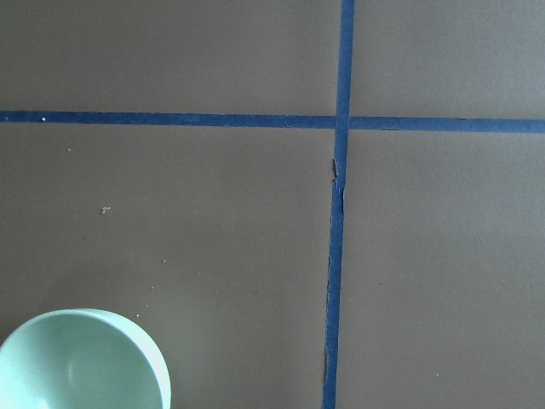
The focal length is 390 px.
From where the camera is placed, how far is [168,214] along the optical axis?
1.060ft

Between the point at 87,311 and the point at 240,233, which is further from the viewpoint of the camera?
the point at 240,233

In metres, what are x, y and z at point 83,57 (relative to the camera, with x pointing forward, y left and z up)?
(0.330, 0.159, 0.122)

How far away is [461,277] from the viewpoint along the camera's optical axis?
0.981ft

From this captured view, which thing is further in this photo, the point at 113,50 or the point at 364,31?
the point at 113,50

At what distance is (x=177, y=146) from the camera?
0.32 m

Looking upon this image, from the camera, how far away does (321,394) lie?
0.31 m

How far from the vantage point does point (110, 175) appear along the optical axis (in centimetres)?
32.8

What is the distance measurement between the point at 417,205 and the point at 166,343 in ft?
0.76

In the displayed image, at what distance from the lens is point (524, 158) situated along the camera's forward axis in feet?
0.96

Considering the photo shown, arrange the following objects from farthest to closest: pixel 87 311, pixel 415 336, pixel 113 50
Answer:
pixel 113 50 → pixel 415 336 → pixel 87 311

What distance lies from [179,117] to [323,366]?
0.23 metres

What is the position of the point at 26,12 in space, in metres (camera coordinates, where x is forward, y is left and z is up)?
(0.335, 0.211, 0.164)

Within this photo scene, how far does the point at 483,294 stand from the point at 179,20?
1.057 feet

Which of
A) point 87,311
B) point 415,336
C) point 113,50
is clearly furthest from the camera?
point 113,50

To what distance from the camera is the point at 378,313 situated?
0.30 meters

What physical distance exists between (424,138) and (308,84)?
0.10 meters

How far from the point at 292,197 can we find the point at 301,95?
3.16 inches

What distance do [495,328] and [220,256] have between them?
0.22 metres

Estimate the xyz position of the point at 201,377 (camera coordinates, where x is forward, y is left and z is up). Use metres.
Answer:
(0.321, 0.059, -0.142)

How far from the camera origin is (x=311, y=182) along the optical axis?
0.31m

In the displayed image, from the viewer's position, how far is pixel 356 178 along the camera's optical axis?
12.09 inches
